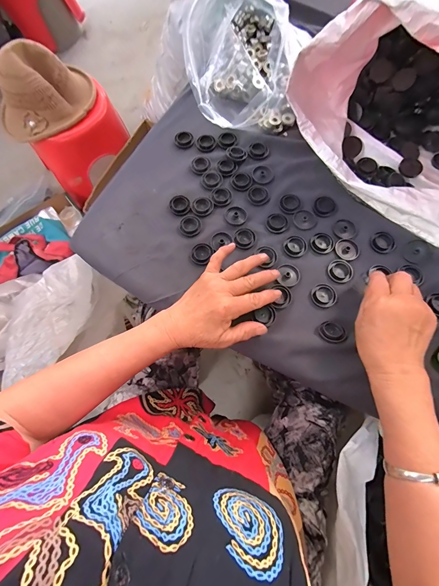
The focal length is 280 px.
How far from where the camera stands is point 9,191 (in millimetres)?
1110

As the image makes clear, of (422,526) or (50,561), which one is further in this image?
(422,526)

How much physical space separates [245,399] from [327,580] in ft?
1.41

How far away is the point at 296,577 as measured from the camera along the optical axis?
221 millimetres

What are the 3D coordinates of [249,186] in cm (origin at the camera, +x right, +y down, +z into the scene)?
(4.7, -16.9, 45.3)

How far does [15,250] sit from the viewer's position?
2.689ft

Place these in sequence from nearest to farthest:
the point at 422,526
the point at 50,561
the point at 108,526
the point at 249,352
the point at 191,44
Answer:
the point at 50,561 < the point at 108,526 < the point at 422,526 < the point at 249,352 < the point at 191,44

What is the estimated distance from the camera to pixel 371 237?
42.2 centimetres

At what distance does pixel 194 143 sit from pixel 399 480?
524 millimetres

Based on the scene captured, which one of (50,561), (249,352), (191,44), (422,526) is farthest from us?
(191,44)

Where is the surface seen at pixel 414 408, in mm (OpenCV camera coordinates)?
(193, 114, 281)

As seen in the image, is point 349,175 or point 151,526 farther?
point 349,175

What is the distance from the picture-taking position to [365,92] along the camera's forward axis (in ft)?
1.55

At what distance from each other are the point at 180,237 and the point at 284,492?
1.278ft

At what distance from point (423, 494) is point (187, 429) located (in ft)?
0.83

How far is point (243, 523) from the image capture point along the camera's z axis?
0.757 ft

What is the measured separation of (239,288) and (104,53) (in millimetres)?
1593

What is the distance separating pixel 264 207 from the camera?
44.4 centimetres

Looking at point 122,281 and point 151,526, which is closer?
point 151,526

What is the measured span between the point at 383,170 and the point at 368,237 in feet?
0.39

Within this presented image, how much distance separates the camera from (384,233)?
1.369 feet

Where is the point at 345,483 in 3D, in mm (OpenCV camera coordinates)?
(164, 249, 373)

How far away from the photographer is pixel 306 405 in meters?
0.42
